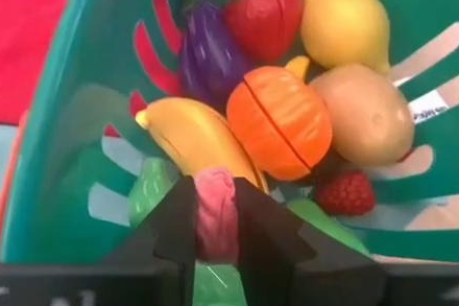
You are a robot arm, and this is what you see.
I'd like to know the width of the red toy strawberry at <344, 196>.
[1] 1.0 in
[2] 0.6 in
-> 1
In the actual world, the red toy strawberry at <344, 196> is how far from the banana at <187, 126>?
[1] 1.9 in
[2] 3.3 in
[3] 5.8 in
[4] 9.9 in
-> 2
